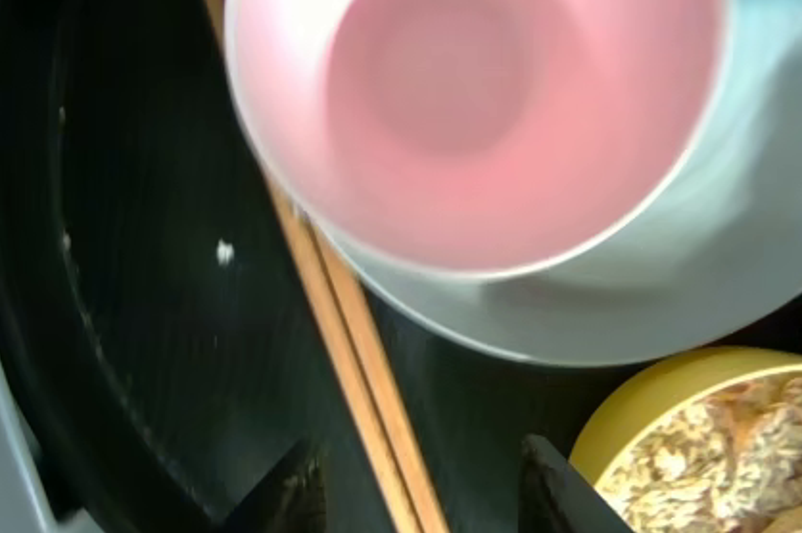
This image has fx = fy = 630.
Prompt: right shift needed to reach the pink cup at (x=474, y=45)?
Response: Yes

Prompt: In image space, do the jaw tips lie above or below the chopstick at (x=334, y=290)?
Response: The jaw tips appear below the chopstick at (x=334, y=290) in the photo.

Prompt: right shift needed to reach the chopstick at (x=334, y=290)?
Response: No

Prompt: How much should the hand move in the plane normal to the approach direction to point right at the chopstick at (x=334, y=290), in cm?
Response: It's 2.7 cm left and 2.2 cm down in the gripper's frame.

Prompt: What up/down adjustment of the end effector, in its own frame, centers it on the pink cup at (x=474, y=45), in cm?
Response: The TCP, moving up or down in the end effector's frame to center on the pink cup at (x=474, y=45), needs to go 4.7 cm up.

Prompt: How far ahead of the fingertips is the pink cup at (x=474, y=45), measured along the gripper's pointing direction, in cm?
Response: 11.1 cm ahead.

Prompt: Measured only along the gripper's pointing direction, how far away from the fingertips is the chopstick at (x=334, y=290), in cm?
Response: Roughly 9.4 cm.

